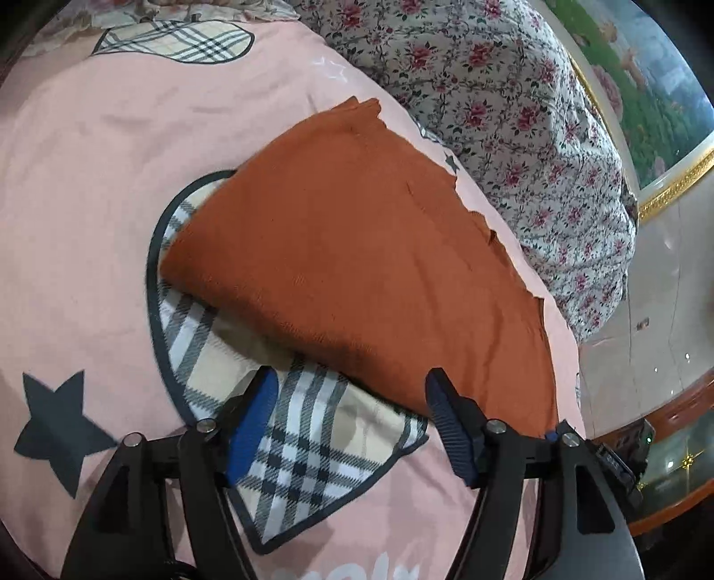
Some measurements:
Of the spot at x=378, y=126 and the orange cloth at x=358, y=267, the lower depth value goes to the orange cloth at x=358, y=267.
The spot at x=471, y=184 lies at a distance from the orange cloth at x=358, y=267 of about 0.399 metres.
distance from the spot at x=378, y=126 to the spot at x=503, y=134 is roughly 0.301 metres
For the spot at x=245, y=192 versus the spot at x=503, y=134, closer to the camera is the spot at x=245, y=192.
The depth of the spot at x=471, y=184 is 0.437 metres.
